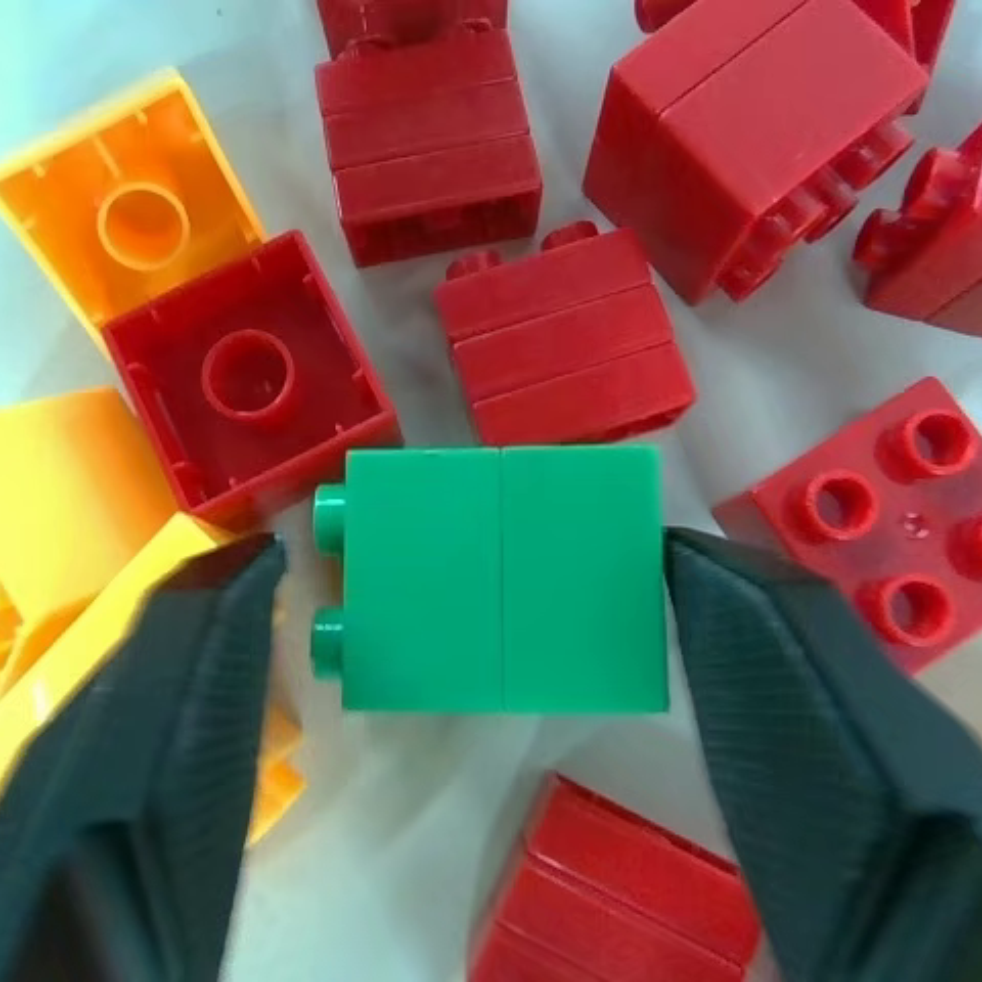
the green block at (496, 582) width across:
3.9 cm.
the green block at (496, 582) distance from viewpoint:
9.7 cm.
